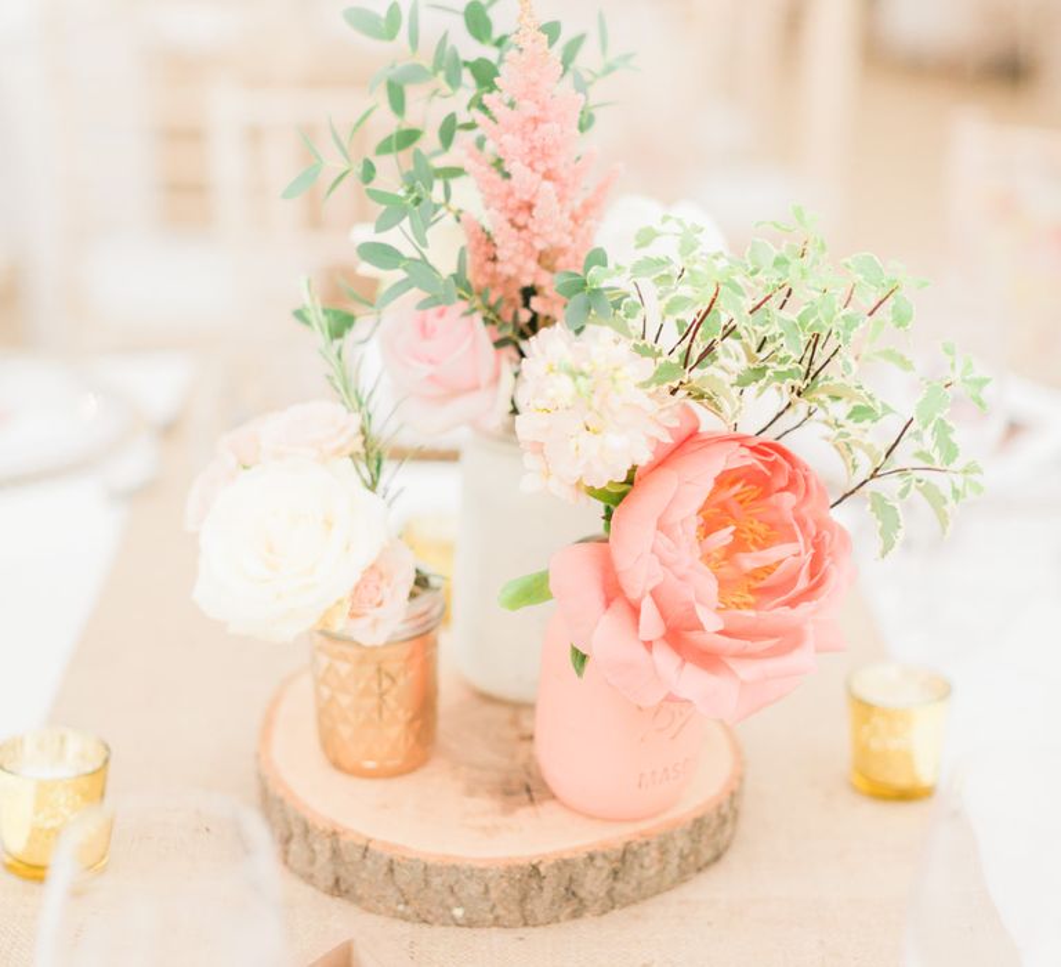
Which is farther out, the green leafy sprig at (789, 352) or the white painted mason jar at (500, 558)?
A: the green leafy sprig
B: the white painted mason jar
B
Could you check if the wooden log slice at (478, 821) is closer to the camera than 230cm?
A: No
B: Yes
B
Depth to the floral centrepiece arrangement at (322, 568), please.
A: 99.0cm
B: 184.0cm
A
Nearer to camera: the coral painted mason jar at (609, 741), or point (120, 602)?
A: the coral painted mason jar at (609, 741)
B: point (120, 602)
A
